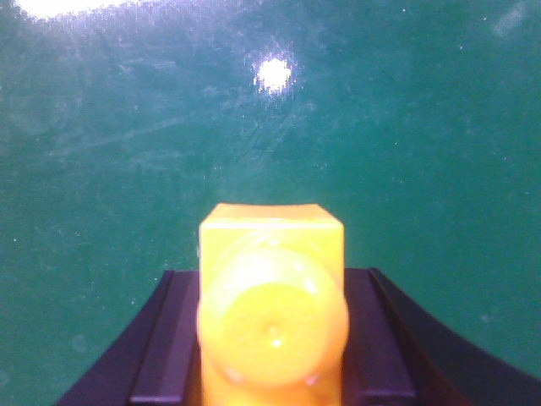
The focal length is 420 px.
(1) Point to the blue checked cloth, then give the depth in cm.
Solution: I don't see the blue checked cloth anywhere in the frame.
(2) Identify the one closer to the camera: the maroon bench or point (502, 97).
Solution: I don't see any maroon bench in this image.
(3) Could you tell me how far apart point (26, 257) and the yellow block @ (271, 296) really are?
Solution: about 20 cm
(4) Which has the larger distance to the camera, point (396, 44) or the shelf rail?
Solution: I can't see the shelf rail here.
